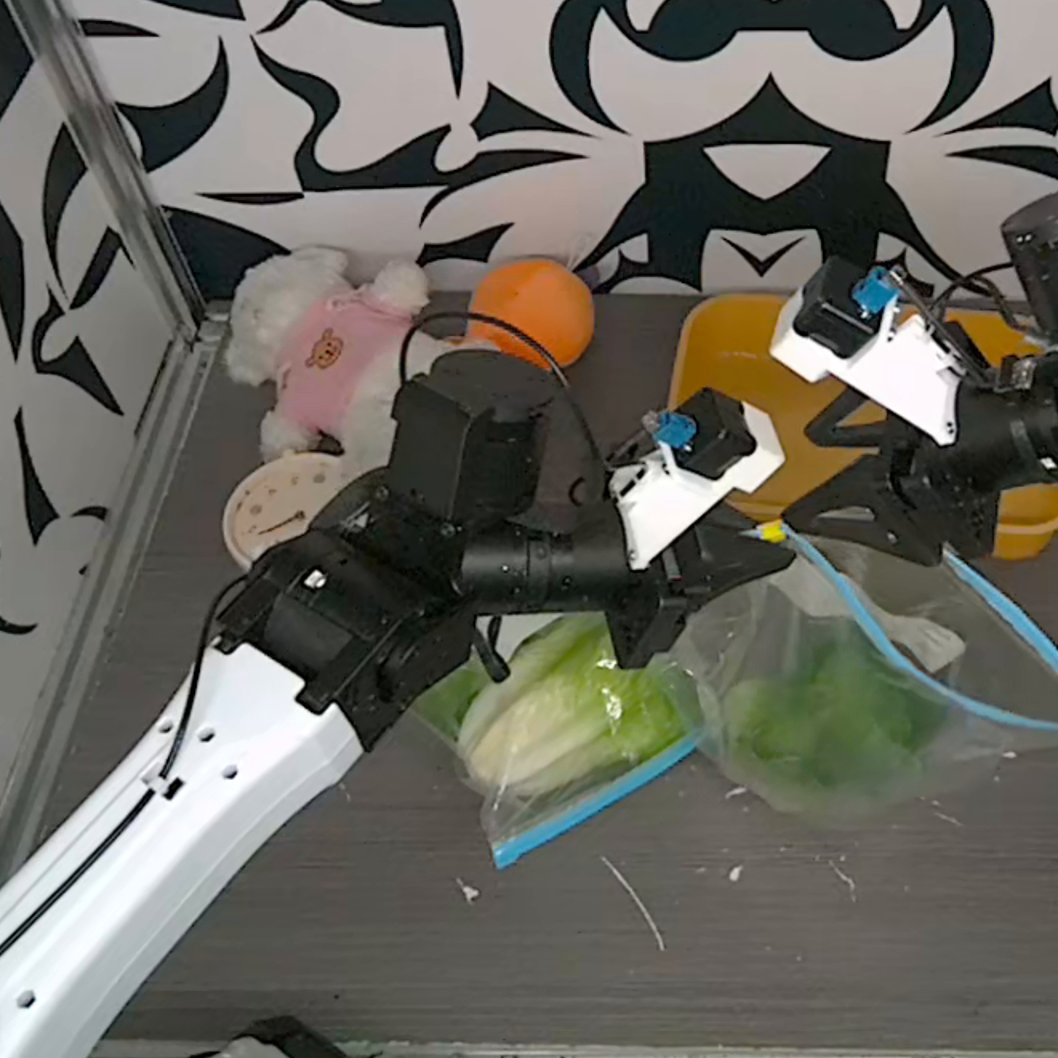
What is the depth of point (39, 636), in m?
1.01
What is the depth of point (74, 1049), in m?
0.42
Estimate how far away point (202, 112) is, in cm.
109.1
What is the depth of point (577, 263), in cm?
118.3
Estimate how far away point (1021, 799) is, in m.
0.92
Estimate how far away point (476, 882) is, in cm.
87.0
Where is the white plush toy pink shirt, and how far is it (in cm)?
(304, 325), 108.8 cm
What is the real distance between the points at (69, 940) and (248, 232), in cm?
90.0
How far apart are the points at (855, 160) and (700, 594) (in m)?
0.69
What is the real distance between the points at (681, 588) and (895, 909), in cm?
42.2
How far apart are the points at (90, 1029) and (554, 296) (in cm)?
79.1
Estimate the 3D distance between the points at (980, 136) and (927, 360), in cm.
65.8
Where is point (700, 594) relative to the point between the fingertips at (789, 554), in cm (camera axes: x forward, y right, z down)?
-8.1, -4.8, 1.1
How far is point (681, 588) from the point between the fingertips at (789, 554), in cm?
10.3
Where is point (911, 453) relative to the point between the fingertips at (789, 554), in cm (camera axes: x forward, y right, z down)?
-10.5, 4.8, -5.7
